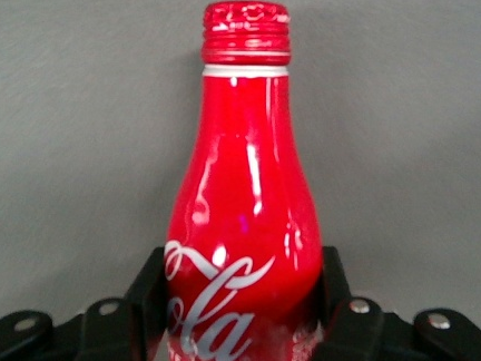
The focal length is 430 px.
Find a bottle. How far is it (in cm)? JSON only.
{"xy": [243, 245], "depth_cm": 11.7}
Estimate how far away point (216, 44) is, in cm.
12.4
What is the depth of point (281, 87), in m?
0.130
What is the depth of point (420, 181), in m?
0.190
